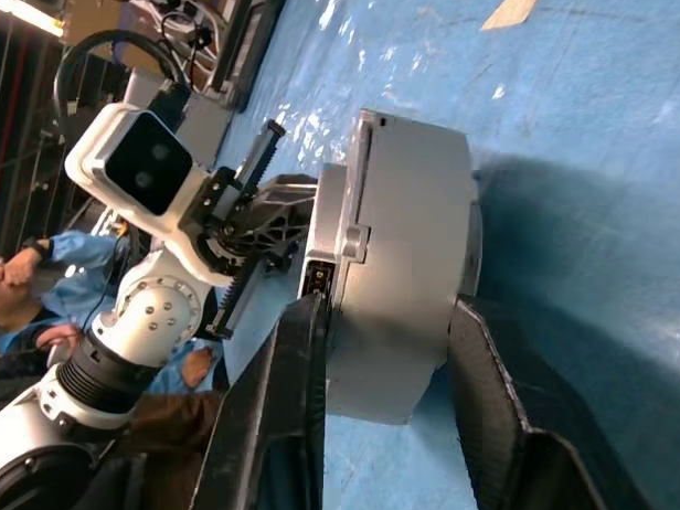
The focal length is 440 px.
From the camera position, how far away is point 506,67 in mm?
170

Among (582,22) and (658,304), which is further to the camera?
(582,22)

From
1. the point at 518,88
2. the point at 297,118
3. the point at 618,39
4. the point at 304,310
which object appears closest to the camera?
the point at 304,310

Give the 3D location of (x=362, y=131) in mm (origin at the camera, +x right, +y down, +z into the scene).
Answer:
(5, -30, 105)

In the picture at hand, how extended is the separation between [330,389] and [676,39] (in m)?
0.126

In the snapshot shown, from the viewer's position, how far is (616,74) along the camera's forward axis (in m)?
0.126

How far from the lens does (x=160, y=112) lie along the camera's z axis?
22.7 cm

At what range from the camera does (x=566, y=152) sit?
0.437 ft

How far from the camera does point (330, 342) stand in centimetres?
9.6

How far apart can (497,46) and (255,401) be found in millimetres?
175

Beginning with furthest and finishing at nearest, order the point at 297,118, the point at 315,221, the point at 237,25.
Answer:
1. the point at 237,25
2. the point at 297,118
3. the point at 315,221

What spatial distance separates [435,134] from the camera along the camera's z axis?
109mm

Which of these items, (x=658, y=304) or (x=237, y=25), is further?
(x=237, y=25)

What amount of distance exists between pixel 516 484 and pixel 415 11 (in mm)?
262

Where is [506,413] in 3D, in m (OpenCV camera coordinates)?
(0.025, 0.023, 0.064)

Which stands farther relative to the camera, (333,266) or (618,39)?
(618,39)

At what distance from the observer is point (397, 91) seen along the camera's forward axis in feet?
0.814

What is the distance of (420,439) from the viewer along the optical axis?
15.2 centimetres

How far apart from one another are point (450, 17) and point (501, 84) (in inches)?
2.83

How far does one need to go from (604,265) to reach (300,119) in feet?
1.091

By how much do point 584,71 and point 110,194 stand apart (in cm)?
20.2

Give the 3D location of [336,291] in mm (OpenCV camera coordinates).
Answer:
(-1, 8, 94)

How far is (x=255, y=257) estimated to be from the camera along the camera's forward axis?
22.5cm
